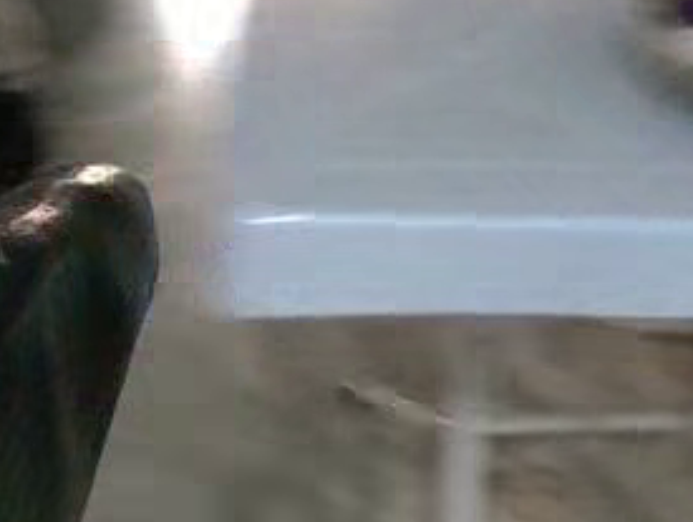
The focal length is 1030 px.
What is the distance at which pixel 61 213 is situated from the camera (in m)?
0.08

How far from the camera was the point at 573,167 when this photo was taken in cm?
38.2

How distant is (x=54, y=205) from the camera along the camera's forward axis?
0.278ft

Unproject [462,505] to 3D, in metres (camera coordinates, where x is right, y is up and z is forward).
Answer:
(0.104, -0.215, 0.924)

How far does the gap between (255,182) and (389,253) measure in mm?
61

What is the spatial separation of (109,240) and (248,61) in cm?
37.9

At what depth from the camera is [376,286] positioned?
0.34 m

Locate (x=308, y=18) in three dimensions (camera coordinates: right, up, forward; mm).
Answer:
(-18, 120, 500)

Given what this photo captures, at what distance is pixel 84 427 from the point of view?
3.30 inches

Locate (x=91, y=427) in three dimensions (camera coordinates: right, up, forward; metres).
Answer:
(-0.021, -0.013, 0.086)

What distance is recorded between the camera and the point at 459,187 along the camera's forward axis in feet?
1.22

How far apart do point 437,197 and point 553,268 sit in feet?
0.17

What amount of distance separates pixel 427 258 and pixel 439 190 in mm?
38

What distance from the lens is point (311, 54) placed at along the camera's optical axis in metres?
0.47

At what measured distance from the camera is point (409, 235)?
34.6cm

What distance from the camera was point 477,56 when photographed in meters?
0.47

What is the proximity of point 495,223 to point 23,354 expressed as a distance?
0.942ft
